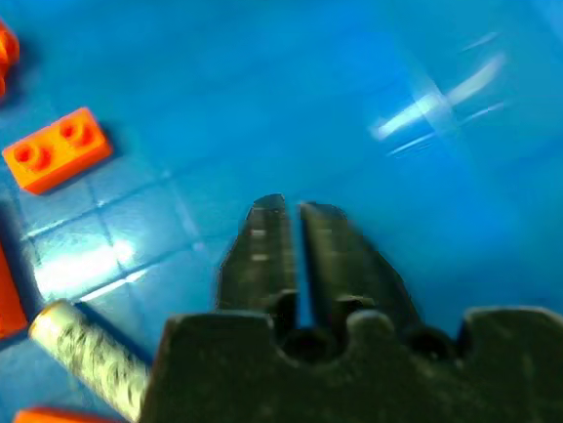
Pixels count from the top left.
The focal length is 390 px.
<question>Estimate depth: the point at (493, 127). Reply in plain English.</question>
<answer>I'd estimate 15.4 cm.</answer>
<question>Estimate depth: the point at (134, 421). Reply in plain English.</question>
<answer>I'd estimate 11.1 cm.</answer>
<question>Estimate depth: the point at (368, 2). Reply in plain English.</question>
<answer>I'd estimate 16.4 cm.</answer>
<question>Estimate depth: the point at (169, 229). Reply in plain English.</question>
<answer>I'd estimate 14.0 cm.</answer>
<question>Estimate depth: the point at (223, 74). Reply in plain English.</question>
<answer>I'd estimate 15.7 cm.</answer>
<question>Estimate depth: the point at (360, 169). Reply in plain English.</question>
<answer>I'd estimate 15.1 cm.</answer>
